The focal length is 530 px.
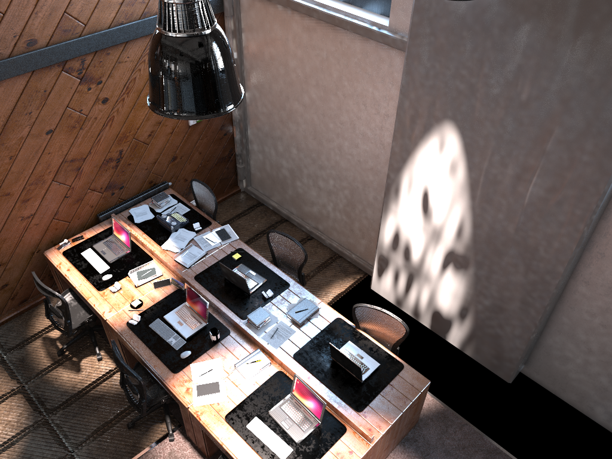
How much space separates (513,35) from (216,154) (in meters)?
4.58

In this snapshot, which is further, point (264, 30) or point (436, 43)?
point (264, 30)

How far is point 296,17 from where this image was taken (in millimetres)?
5713

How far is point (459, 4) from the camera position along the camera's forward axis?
4.00 meters

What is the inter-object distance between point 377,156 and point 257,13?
7.16ft

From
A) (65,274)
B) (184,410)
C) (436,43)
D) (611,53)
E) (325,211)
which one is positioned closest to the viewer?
(611,53)

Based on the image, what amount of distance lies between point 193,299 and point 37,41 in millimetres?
2870

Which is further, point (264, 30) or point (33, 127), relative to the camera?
point (264, 30)

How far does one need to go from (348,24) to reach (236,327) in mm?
3182

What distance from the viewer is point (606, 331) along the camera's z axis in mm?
4834

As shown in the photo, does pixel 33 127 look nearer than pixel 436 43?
No

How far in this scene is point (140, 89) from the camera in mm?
6071

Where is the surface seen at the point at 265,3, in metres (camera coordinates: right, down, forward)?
(-0.45, -2.54, 5.96)

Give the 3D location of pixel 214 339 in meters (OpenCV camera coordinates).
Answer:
(-0.89, 1.07, 5.13)

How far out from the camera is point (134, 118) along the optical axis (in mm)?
6195

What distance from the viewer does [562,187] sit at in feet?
13.5

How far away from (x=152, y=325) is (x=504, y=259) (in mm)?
3445

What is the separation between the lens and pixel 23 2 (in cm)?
476

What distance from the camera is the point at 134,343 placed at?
5145mm

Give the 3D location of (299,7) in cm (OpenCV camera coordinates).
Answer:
(-7, -232, 553)

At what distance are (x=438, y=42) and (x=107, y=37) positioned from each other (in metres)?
3.35

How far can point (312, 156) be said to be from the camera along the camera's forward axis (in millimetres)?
6671

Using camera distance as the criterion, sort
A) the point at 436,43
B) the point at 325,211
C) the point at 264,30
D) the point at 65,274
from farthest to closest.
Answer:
the point at 325,211 > the point at 264,30 > the point at 65,274 > the point at 436,43
